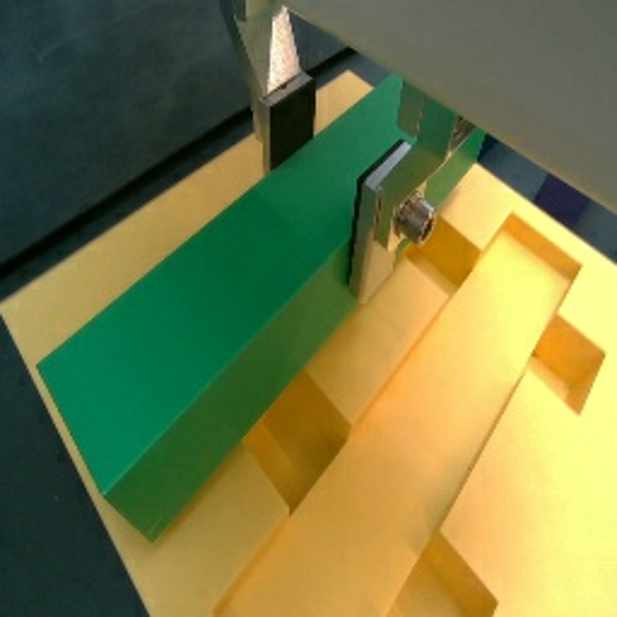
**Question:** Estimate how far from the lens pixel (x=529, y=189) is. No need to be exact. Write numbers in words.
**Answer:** Three hundred two millimetres.

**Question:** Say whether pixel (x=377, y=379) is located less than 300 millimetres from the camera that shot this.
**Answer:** Yes.

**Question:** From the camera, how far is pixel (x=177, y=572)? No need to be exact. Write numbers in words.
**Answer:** One hundred nineteen millimetres.

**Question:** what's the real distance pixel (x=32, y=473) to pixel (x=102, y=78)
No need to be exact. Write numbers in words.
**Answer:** One hundred ninety-two millimetres.

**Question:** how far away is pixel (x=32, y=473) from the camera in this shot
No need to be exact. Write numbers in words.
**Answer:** One hundred eighty-two millimetres.

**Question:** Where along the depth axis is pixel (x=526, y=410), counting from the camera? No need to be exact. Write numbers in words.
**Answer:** One hundred fifty-two millimetres.

